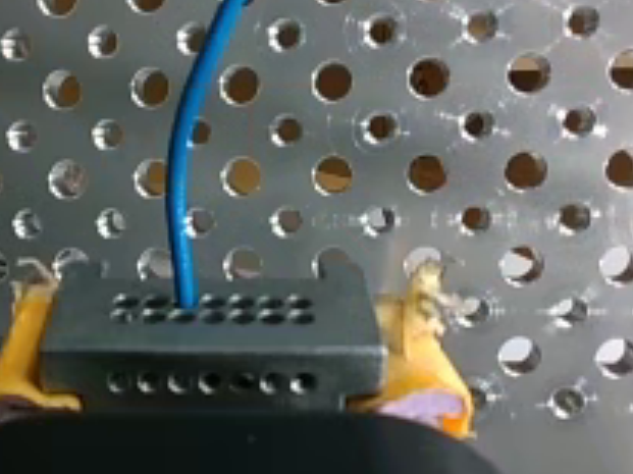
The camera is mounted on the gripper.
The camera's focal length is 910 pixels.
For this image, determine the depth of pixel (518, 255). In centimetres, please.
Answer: ~20.6 cm
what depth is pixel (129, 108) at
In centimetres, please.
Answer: ~20.2 cm
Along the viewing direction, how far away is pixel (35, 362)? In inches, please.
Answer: ~4.6 in
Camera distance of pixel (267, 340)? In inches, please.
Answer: ~4.6 in
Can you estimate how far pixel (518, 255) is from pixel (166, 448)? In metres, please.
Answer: ~0.137 m
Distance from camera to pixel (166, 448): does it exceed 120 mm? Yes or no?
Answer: no
